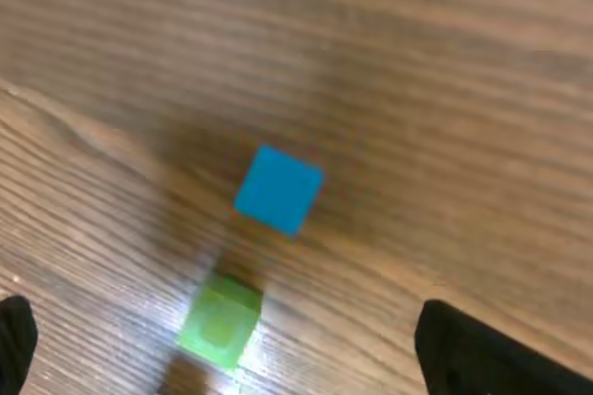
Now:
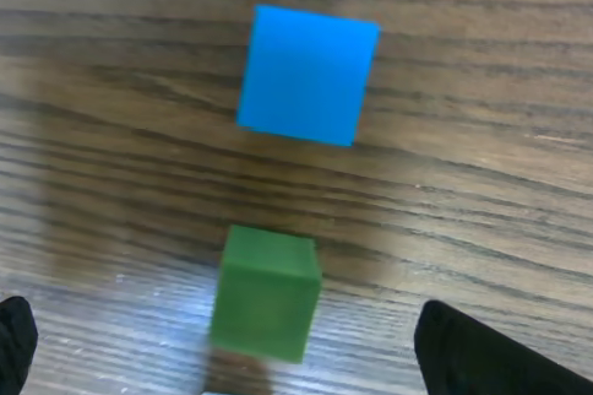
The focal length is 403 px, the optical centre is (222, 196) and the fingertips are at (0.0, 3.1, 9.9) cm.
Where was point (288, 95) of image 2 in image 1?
[266, 198]
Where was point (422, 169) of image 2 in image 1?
[343, 267]
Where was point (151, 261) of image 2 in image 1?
[149, 282]
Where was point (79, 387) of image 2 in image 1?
[62, 366]
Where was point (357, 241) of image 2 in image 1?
[293, 304]
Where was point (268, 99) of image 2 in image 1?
[254, 197]
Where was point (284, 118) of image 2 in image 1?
[261, 210]
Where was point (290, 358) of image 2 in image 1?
[227, 368]
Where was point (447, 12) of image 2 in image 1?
[373, 176]
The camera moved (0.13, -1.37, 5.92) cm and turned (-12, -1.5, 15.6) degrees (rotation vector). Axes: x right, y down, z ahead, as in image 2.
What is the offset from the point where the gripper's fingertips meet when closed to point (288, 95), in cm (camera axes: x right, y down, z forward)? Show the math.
In image 1: (266, 198)
Lens distortion: small
Corrected for the turn = (266, 198) rotated by (12, 1.5, -15.6) degrees = (265, 99)
Parallax in x = 265 − 288 = -23 px
Pixels from centre = 265 − 222 = 43 px
Depth = (focal length × move right − pixels from centre × move ahead) ÷ parallax = (403 × 0.13 − 43 × 5.92) ÷ (-23) = (52.39 − 254.56) ÷ (-23) = -202.17 ÷ (-23) = 8.8 cm
Right of the camera = (x − centre x) × depth ÷ focal length = (288 − 222) × 8.8 ÷ 403 = 1.4 cm
Down from the camera = (y − centre y) × depth ÷ focal length = (95 − 196) × 8.8 ÷ 403 = -2.2 cm
From the fingertips = (right, down, depth) − fingertips = (1.4, -2.2, 8.8) − (0.0, 3.1, 9.9) = (1.4, -5.3, -1.1) cm
Between the fingers? no
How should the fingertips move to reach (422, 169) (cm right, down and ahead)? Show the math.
In image 1: (343, 267)
Lens distortion: small
Corrected for the turn = (343, 267) rotated by (12, 1.5, -15.6) degrees = (357, 147)
Parallax in x = 357 − 422 = -65 px
Pixels from centre = 357 − 222 = 135 px
Depth = (focal length × move right − pixels from centre × move ahead) ÷ parallax = (403 × 0.13 − 135 × 5.92) ÷ (-65) = (52.39 − 799.2) ÷ (-65) = -746.81 ÷ (-65) = 11.5 cm
Right of the camera = (x − centre x) × depth ÷ focal length = (422 − 222) × 11.5 ÷ 403 = 5.7 cm
Down from the camera = (y − centre y) × depth ÷ focal length = (169 − 196) × 11.5 ÷ 403 = -0.8 cm
From the fingertips = (right, down, depth) − fingertips = (5.7, -0.8, 11.5) − (0.0, 3.1, 9.9) = (5.7, -3.9, 1.6) cm
Between the fingers? no
